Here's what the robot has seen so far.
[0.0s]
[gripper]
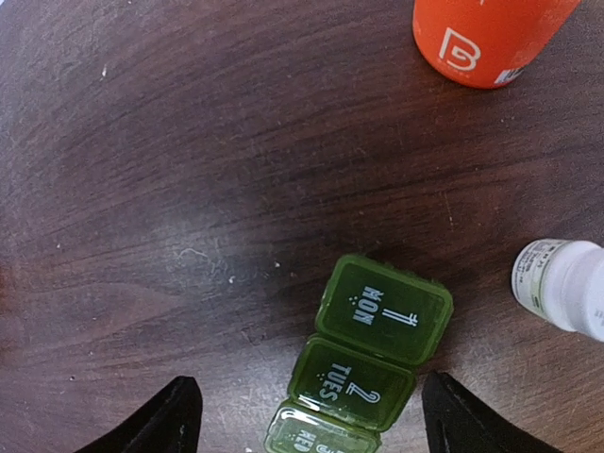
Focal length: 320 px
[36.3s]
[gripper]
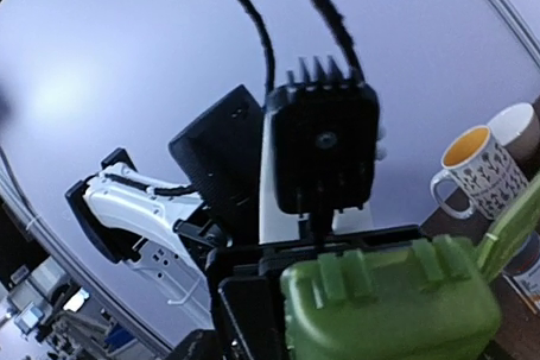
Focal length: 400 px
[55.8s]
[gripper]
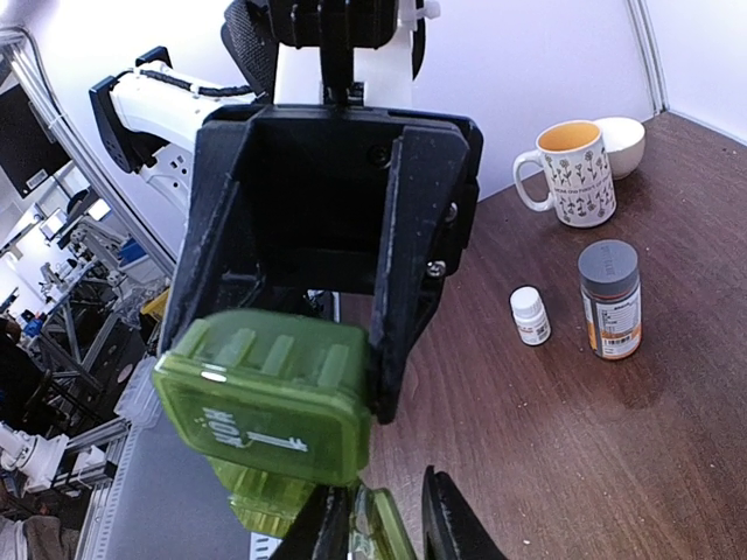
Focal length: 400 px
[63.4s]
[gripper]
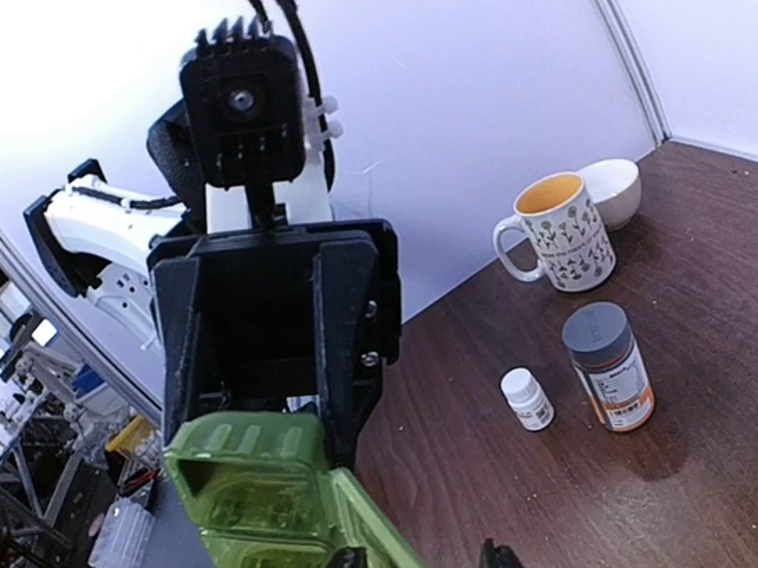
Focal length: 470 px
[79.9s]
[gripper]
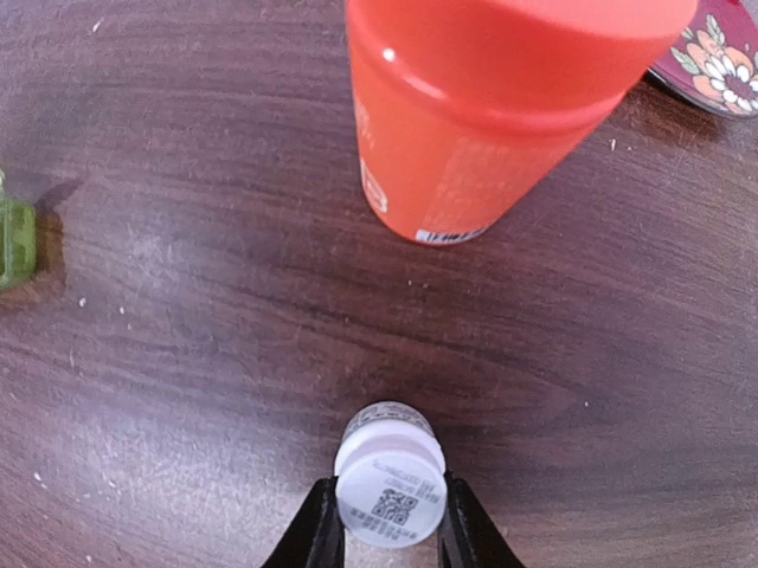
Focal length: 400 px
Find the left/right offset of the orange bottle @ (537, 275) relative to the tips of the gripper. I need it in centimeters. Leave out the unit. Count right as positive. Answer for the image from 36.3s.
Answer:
19.4
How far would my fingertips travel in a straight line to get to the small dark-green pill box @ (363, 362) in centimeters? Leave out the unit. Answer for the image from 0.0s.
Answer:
2.0
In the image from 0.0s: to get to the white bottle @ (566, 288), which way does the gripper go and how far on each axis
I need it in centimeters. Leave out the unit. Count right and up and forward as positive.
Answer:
[7.2, 4.3, -0.7]
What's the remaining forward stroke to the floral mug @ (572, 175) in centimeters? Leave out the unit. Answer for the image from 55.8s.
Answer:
37.4
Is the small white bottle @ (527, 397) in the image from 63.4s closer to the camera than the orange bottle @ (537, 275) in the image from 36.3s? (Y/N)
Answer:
N
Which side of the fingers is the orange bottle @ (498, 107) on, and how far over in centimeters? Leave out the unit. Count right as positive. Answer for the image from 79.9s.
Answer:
1.3
